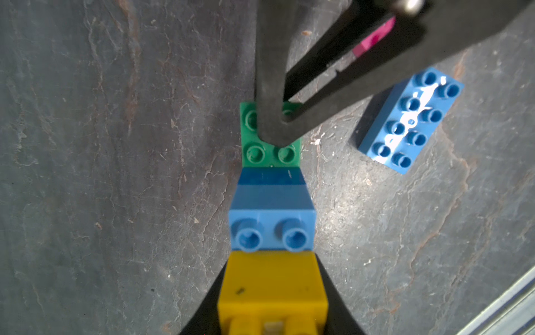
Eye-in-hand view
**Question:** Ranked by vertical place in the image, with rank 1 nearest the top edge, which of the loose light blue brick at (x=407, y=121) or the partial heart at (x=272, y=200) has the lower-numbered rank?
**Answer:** the loose light blue brick

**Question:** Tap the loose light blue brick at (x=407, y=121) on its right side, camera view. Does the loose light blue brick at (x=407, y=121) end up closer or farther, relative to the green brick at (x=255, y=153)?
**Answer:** closer

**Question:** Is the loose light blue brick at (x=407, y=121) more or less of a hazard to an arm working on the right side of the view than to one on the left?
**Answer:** more

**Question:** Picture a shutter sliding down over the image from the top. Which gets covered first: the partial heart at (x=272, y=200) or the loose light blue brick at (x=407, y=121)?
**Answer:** the loose light blue brick

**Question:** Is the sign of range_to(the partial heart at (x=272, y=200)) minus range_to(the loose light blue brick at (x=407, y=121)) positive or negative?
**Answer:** negative

